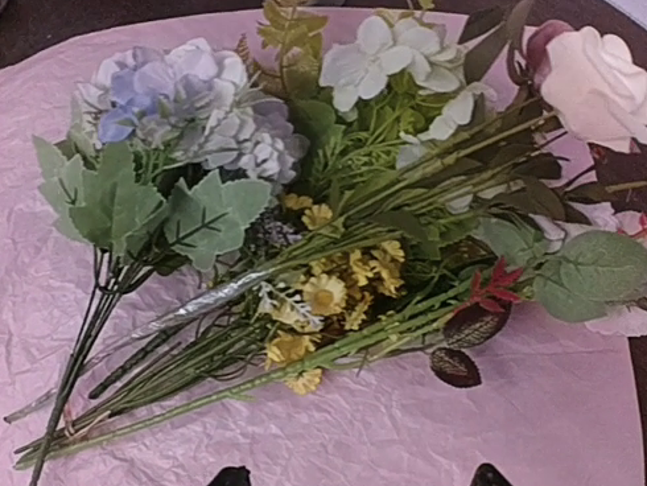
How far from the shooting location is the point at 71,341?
0.254m

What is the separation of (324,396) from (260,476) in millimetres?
57

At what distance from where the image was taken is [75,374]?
22.6 centimetres

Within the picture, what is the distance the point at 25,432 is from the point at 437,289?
27.7 cm

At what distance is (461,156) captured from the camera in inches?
6.83

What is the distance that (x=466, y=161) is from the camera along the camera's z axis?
184 millimetres

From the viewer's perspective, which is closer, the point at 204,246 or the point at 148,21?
the point at 204,246

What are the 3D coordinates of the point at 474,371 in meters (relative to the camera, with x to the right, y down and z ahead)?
(0.075, 0.065, 0.210)

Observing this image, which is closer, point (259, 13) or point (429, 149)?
point (429, 149)

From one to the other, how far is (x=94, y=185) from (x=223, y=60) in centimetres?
8.9

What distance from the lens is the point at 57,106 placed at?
319mm

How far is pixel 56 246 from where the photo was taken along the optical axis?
10.79 inches

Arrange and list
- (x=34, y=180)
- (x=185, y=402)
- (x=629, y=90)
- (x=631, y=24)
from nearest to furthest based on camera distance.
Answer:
(x=629, y=90), (x=185, y=402), (x=34, y=180), (x=631, y=24)

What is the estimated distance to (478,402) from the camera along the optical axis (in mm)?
228

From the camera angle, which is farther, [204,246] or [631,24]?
[631,24]

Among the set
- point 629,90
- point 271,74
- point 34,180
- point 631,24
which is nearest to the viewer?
point 629,90

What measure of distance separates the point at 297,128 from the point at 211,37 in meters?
0.157

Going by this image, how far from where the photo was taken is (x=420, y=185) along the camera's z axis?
0.190 metres

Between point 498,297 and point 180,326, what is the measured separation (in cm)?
17.2

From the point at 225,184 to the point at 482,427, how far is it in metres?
0.185

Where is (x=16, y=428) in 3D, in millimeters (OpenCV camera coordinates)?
(-207, 122, 234)

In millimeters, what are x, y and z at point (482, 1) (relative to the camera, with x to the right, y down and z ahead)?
(139, -216, 343)

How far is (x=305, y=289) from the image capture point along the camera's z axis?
0.210 metres
